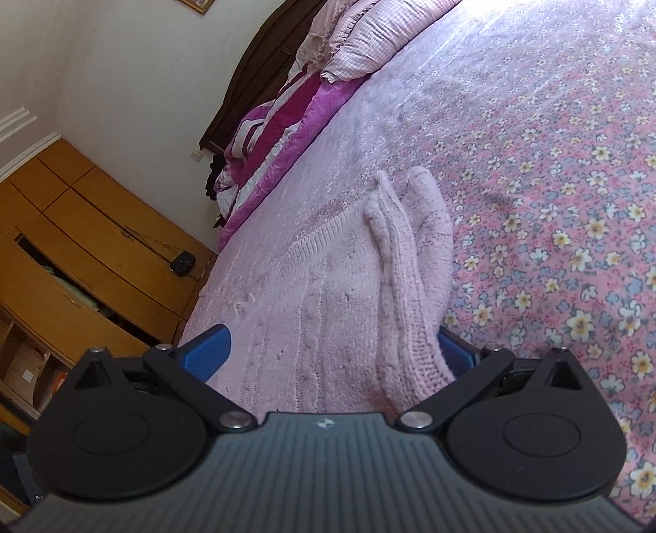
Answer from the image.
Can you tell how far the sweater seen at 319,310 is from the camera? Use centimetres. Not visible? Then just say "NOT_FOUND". 21.7
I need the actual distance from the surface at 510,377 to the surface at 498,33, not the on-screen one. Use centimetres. 45.9
